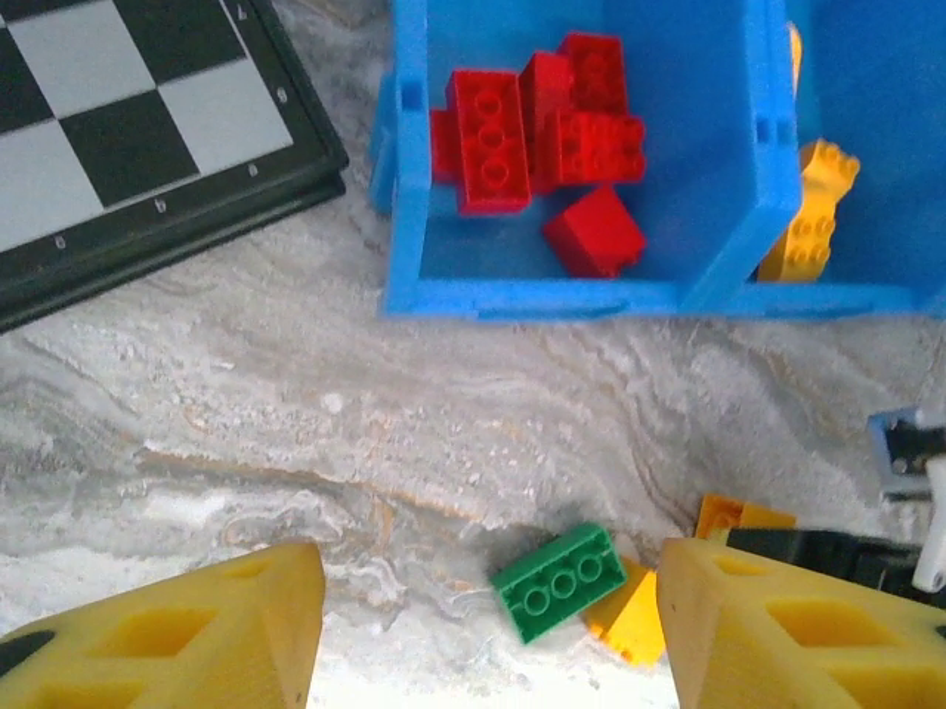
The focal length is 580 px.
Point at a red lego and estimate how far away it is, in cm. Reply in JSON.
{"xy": [596, 240], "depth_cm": 29.4}
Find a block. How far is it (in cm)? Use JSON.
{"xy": [577, 569], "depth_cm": 29.3}
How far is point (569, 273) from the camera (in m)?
0.323
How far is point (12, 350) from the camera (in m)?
0.254
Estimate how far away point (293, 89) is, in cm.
25.4
